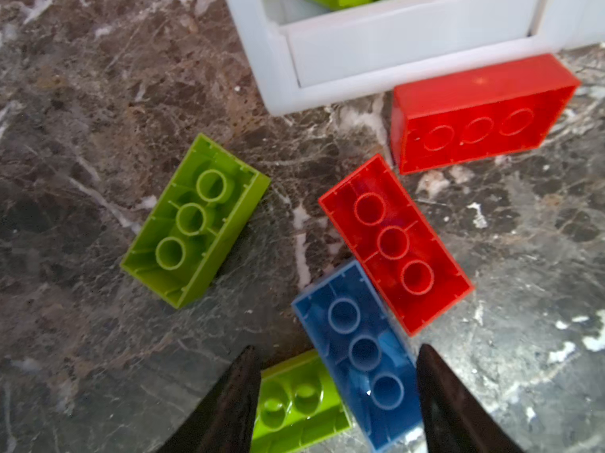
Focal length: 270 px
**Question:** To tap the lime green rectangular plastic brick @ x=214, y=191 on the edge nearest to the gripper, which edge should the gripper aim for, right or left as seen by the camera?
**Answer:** right

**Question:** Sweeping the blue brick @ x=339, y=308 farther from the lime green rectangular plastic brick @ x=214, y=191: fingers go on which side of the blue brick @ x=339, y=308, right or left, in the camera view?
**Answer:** left

